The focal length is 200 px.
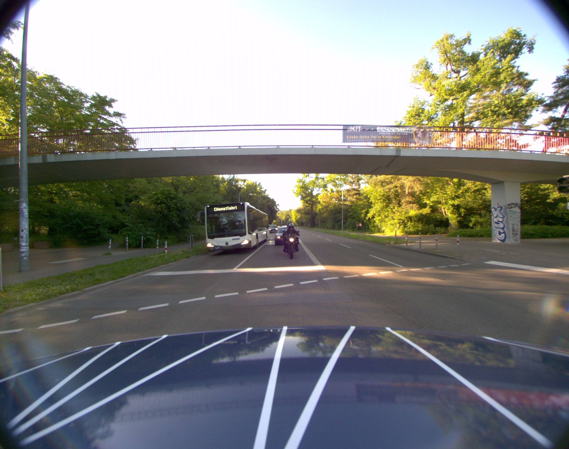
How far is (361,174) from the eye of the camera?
13878 millimetres

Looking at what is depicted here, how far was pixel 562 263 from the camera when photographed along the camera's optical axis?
7.78 m

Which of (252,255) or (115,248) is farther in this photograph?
(115,248)

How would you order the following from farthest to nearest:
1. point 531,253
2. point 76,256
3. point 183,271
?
point 76,256 > point 531,253 > point 183,271

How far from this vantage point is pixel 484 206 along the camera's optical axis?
19433 millimetres

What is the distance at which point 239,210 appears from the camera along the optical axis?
11271mm

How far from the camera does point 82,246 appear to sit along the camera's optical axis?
15.8m

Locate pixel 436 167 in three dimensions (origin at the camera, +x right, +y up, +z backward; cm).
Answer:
(896, 351, -1185)

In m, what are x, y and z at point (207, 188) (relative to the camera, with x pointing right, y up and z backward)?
(-8.56, 4.13, -21.87)

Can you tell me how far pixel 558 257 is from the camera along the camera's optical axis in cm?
867

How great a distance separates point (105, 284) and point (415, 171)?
52.0 ft

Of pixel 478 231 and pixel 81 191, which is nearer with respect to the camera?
pixel 478 231

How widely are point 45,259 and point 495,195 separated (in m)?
26.8

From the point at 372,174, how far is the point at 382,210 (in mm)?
14972

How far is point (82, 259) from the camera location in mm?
10876

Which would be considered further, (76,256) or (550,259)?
(76,256)

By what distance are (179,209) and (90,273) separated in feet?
35.9

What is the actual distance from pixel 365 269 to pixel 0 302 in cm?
990

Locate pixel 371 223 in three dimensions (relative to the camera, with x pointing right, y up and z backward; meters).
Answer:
(12.90, 0.53, -29.90)

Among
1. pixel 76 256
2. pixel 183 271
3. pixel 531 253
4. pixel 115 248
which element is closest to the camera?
pixel 183 271

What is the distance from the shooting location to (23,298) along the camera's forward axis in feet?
16.3

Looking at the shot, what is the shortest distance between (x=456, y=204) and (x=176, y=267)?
85.6 feet

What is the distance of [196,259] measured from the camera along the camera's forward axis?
10.9 metres
